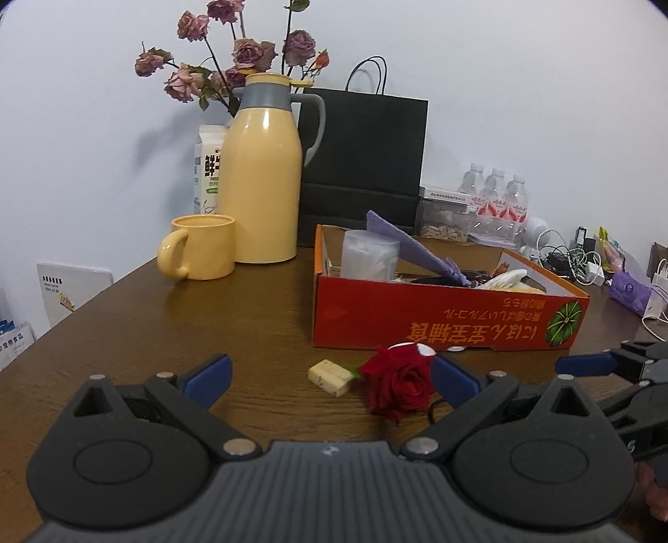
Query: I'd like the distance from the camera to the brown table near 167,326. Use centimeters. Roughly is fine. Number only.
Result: 29
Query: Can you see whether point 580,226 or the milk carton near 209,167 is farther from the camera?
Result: point 580,226
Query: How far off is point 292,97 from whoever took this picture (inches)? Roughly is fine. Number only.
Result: 18
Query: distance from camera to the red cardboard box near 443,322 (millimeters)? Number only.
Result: 273
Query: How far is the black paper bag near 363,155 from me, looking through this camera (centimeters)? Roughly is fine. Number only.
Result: 57
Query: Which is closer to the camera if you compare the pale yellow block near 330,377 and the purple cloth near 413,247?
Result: pale yellow block
